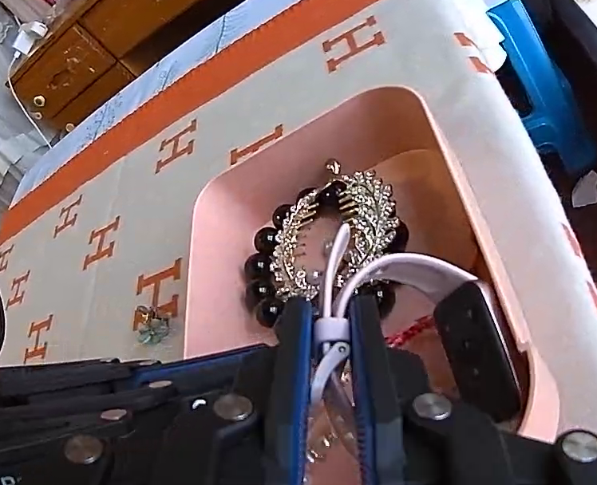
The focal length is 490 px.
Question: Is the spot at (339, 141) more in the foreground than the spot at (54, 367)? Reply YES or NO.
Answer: NO

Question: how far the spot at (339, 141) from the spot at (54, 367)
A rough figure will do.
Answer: 17 cm

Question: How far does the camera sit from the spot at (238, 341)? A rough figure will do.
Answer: 23 cm

